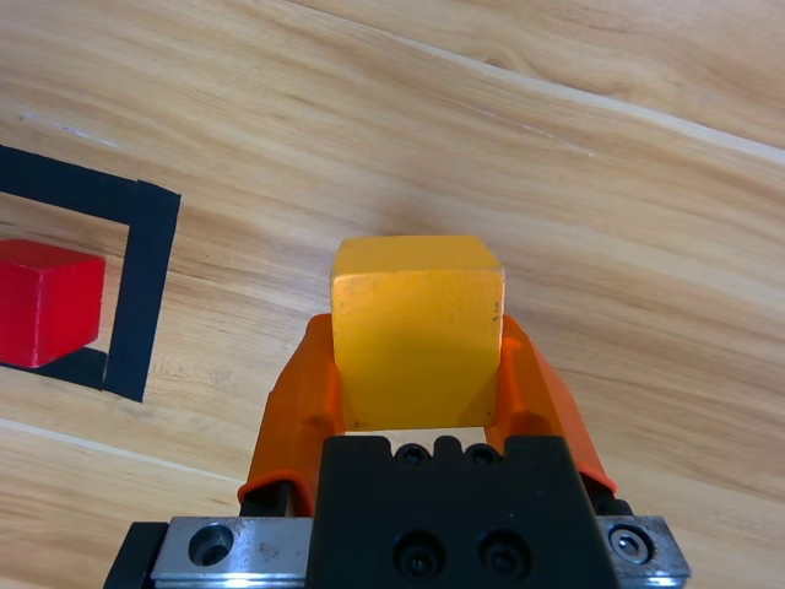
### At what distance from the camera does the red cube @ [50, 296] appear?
7 inches

